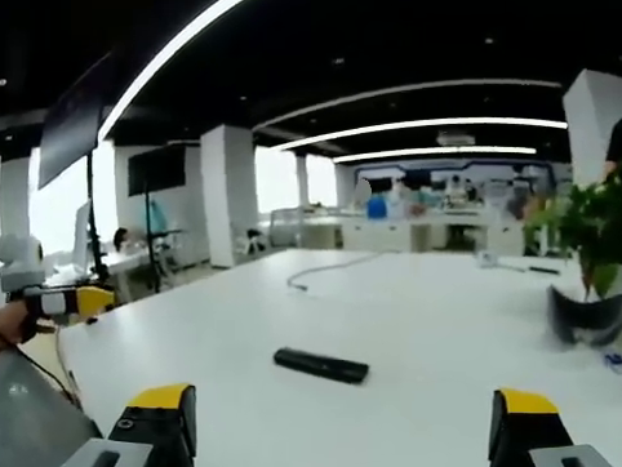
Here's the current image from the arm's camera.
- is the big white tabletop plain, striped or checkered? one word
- Plain
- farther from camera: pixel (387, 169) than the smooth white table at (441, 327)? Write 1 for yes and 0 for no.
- 1
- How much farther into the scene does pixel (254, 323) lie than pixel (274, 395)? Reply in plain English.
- Roughly 0.244 meters farther from the camera.
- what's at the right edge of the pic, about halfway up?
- a green leafy plant in a dark pot
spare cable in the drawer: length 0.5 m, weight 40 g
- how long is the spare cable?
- 0.5 m
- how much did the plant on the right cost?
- The photo doesn't show what it cost, so I can't tell.
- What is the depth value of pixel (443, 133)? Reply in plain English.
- Maybe 4.533 meters.
